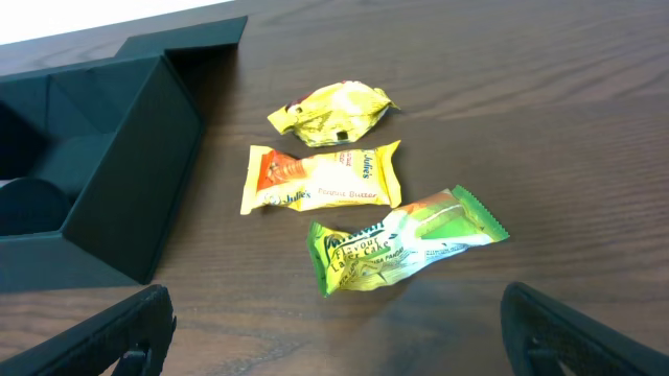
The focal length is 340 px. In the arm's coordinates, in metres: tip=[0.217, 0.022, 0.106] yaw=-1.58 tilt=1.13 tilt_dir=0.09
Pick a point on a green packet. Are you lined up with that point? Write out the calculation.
Green packet: pixel (402, 239)
Where the gripper would land if lowered vertically: below the image
Offset right in the image: about 0.025 m
Offset up in the image: about 0.073 m
Image right, in the arm's axes = (cos(yaw), sin(yaw)) = (cos(-1.58), sin(-1.58)) = (-0.009, -1.000)
Image up, in the arm's axes = (-sin(yaw), cos(yaw)) = (1.000, -0.009)
Move = offset right * image right + offset up * image up = 0.025 * (-0.009, -1.000) + 0.073 * (1.000, -0.009) = (0.073, -0.026) m
New position = tip + move = (0.217, 0.022) + (0.073, -0.026) = (0.290, -0.004) m
Length of the move = sqrt(0.073^2 + (-0.026)^2) = 0.077 m
Lined up (within 0.02 m)? 0.077 >= 0.02, so no
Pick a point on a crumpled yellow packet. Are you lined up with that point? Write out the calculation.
Crumpled yellow packet: pixel (332, 112)
Where the gripper would land if lowered vertically: below the image
Offset right in the image: about -0.018 m
Offset up in the image: about 0.204 m
Image right, in the arm's axes = (cos(yaw), sin(yaw)) = (cos(-1.58), sin(-1.58)) = (-0.009, -1.000)
Image up, in the arm's axes = (-sin(yaw), cos(yaw)) = (1.000, -0.009)
Move = offset right * image right + offset up * image up = -0.018 * (-0.009, -1.000) + 0.204 * (1.000, -0.009) = (0.204, 0.016) m
New position = tip + move = (0.217, 0.022) + (0.204, 0.016) = (0.421, 0.038) m
Length of the move = sqrt(0.204^2 + 0.016^2) = 0.205 m
Lined up (within 0.02 m)? 0.205 >= 0.02, so no
